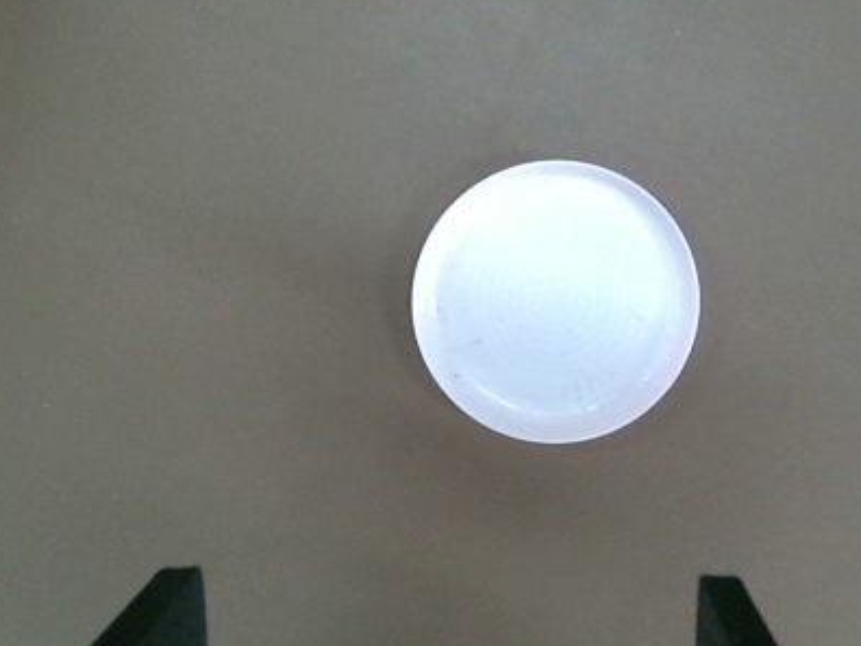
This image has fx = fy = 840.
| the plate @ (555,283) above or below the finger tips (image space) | above |
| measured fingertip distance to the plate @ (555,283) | 15.7in |
